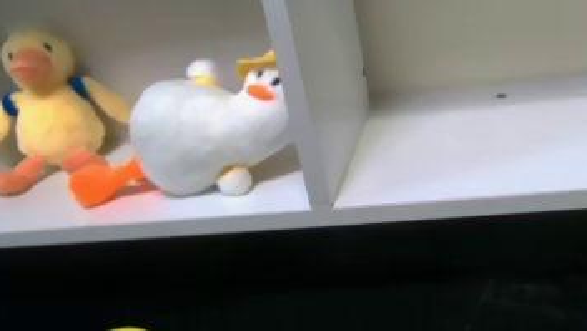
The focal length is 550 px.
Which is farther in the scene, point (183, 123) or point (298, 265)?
point (298, 265)

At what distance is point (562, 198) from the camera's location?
0.281 metres

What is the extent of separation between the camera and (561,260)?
0.358 m

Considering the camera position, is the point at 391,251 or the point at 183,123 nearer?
the point at 183,123

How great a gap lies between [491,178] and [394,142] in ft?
0.320

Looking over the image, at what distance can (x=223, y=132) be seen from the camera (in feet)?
1.167

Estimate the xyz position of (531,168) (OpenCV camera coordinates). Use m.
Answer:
(0.143, 0.002, 0.311)

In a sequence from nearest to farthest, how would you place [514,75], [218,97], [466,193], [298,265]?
[466,193]
[218,97]
[298,265]
[514,75]

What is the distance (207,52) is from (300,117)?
209 millimetres

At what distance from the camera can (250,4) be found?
18.05 inches

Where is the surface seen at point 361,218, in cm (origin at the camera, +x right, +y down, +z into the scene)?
(4.1, 3.2, 32.1)

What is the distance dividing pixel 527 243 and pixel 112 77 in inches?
14.85

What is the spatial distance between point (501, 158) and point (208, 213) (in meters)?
0.187

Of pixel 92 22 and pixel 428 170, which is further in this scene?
pixel 92 22

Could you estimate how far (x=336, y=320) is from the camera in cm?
36.5

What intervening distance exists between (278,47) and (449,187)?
12.6 cm

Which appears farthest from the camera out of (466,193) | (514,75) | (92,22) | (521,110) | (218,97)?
(92,22)

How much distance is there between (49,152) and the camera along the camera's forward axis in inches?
18.24

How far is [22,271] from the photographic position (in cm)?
53.9

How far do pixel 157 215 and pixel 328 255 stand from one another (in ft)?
0.458

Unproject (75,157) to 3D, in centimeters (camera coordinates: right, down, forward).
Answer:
(-16.3, -0.6, 44.5)

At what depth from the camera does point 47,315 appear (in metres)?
0.461

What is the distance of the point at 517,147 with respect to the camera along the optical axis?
0.341 meters
